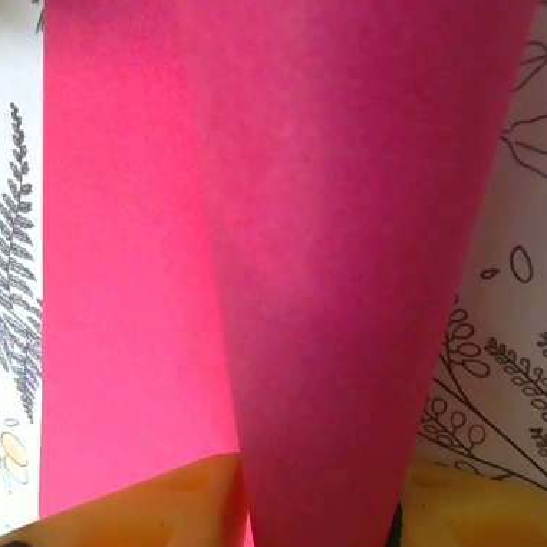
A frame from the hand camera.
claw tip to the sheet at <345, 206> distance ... 5.6 centimeters
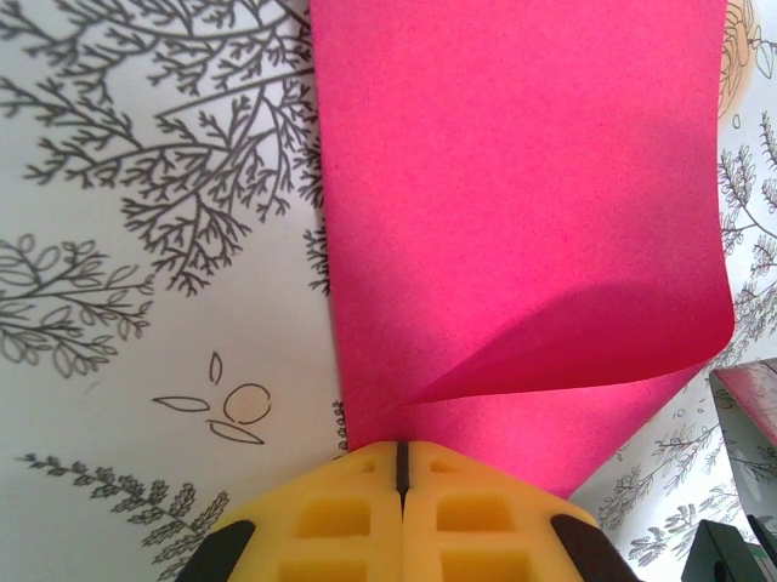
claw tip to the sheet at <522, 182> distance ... 5.9 centimeters
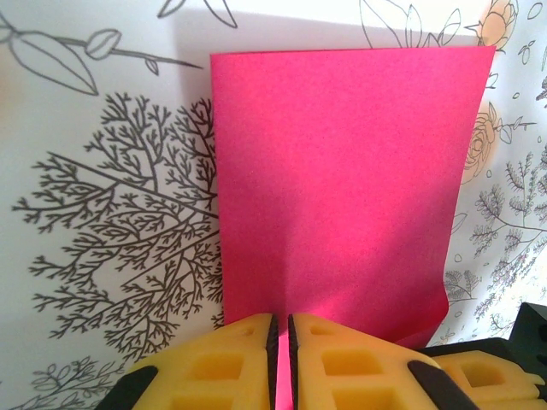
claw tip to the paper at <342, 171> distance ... 4.6 centimeters
